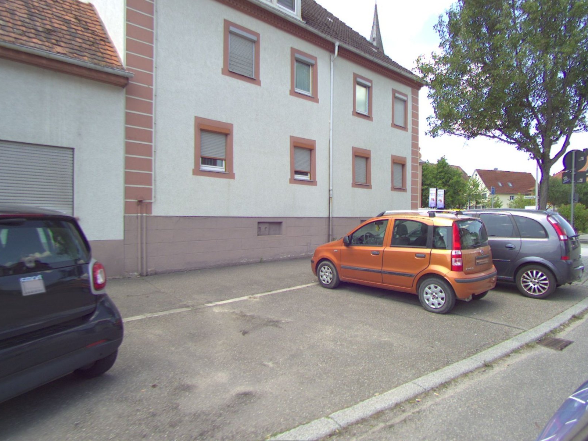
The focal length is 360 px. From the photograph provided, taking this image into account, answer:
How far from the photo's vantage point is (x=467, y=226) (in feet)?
18.6

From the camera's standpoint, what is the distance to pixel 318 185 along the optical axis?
1220cm

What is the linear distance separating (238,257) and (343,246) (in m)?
3.91

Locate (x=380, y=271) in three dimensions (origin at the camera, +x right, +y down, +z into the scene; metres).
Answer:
(1.52, 0.85, 6.42)

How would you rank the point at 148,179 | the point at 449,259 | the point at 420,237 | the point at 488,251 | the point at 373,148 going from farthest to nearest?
the point at 373,148 > the point at 148,179 > the point at 420,237 > the point at 488,251 > the point at 449,259

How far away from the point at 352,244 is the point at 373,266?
61 centimetres

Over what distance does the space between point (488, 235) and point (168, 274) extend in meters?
6.59

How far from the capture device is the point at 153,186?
335 inches

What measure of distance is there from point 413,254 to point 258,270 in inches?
166

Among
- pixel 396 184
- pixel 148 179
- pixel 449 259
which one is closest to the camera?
pixel 449 259

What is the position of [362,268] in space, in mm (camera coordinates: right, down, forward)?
(1246, 839, 6730)

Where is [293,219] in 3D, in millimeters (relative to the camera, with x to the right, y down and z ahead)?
(-20, -38, 11498)

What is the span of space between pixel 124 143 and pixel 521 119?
10353mm

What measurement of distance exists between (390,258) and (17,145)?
7.13 m

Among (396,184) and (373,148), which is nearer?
(373,148)

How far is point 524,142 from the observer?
9.79 m

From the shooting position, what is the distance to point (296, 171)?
12370 mm

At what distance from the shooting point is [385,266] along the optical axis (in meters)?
6.38

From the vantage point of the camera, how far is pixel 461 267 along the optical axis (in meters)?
5.59

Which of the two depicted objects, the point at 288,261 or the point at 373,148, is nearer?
the point at 288,261

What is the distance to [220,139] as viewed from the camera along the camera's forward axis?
9796 mm

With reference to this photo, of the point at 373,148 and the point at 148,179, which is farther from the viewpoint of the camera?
the point at 373,148

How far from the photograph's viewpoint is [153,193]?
8.49 m
